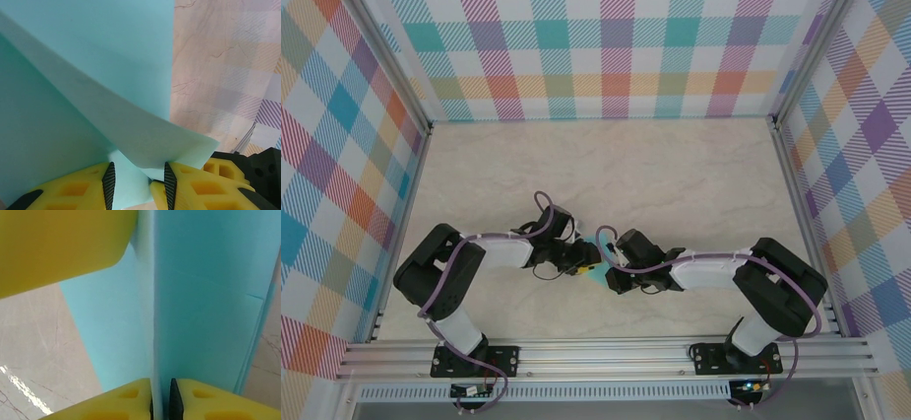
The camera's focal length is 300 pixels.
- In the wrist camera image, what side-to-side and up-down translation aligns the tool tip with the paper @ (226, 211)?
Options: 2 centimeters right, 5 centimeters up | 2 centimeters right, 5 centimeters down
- 2 centimeters right, 5 centimeters up
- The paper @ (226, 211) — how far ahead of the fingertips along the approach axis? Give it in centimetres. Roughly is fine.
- 2 centimeters
